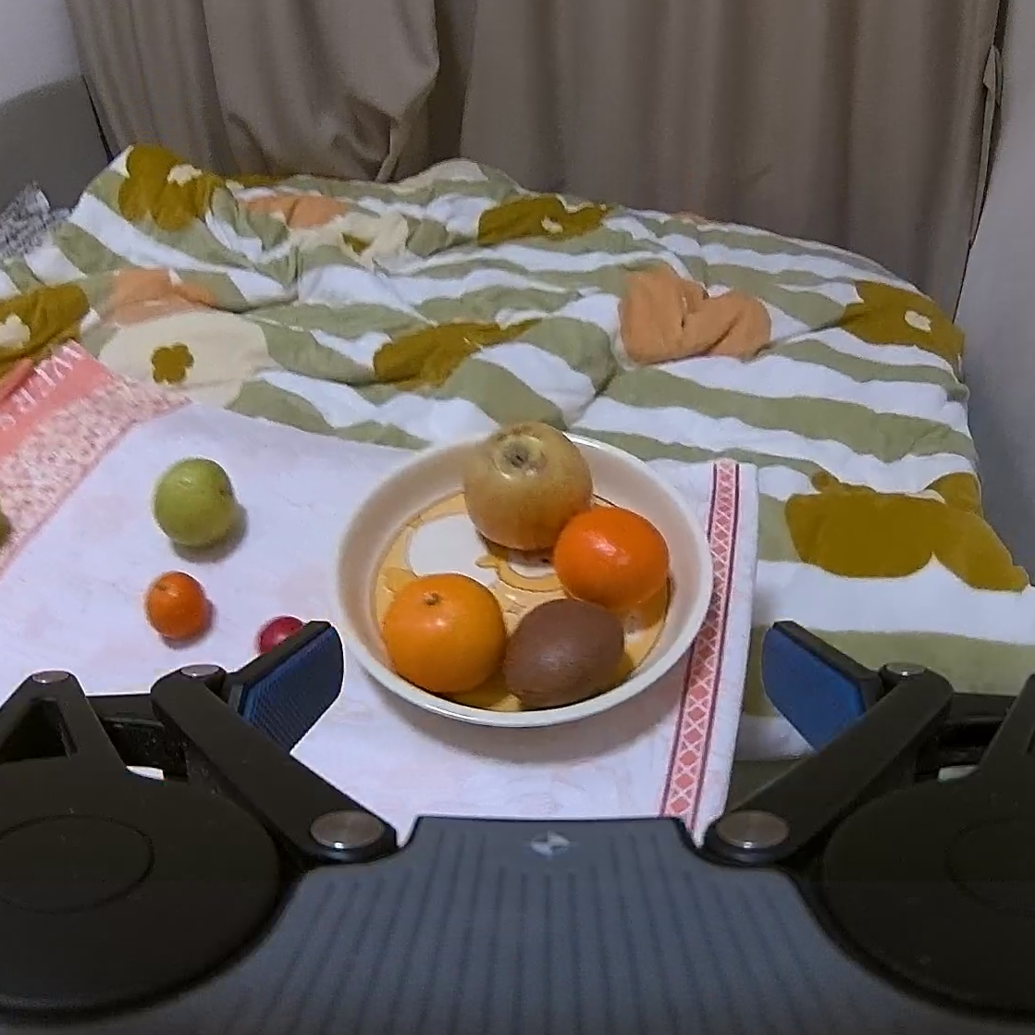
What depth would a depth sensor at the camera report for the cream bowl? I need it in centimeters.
about 41.5 centimetres

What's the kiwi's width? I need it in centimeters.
about 5.2 centimetres

